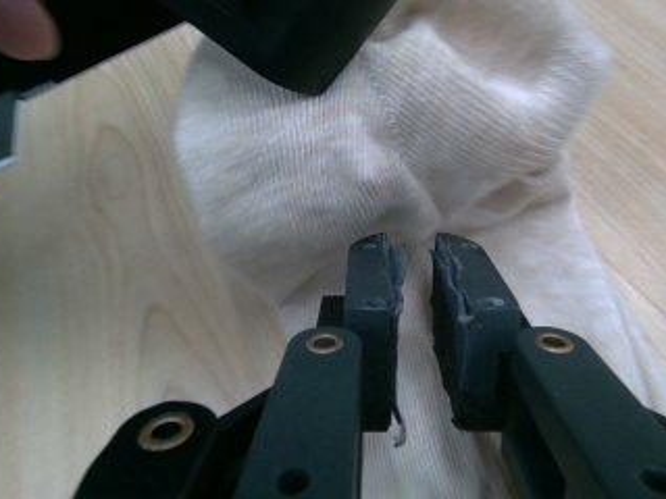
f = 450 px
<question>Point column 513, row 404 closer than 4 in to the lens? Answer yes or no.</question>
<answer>yes</answer>
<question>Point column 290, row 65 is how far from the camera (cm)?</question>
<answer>roughly 6.6 cm</answer>
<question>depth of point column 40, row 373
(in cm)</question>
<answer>roughly 14.8 cm</answer>
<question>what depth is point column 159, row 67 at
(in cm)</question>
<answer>roughly 21.5 cm</answer>
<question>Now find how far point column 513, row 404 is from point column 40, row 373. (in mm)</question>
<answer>roughly 142 mm</answer>
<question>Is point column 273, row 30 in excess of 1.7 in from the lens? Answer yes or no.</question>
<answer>yes</answer>
